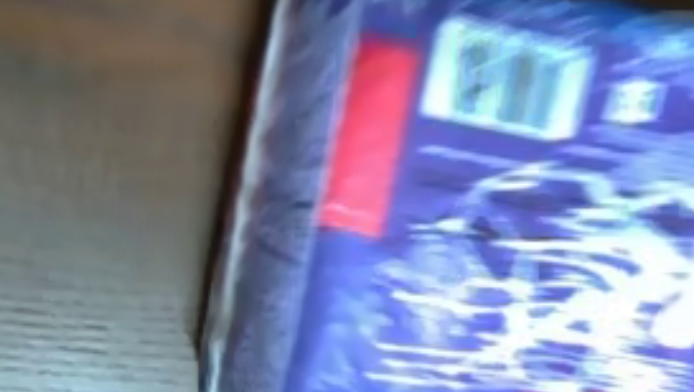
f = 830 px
| depth to pixel [641, 337] | 20.3 centimeters. |
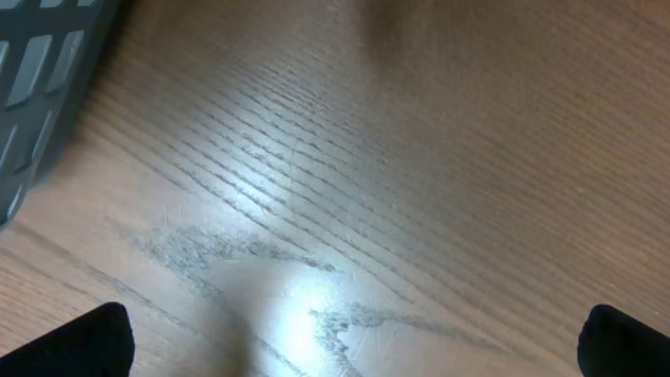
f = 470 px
| depth to pixel [371, 91] | 22.4 centimeters. |
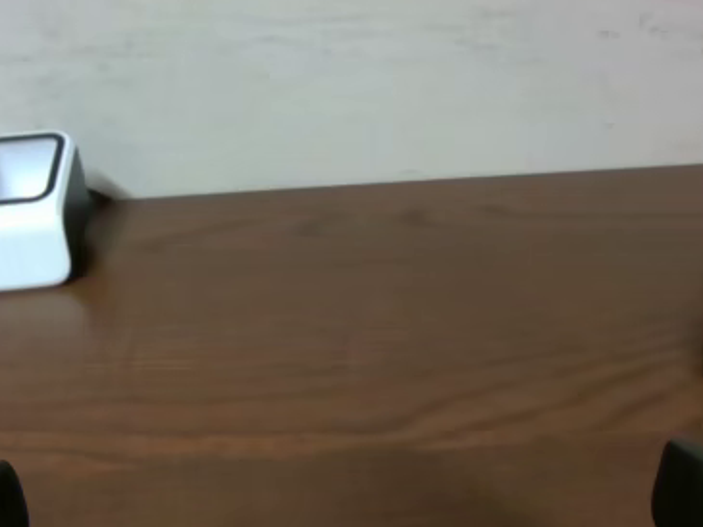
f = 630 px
| depth to pixel [239, 116] | 55.6 centimeters. |
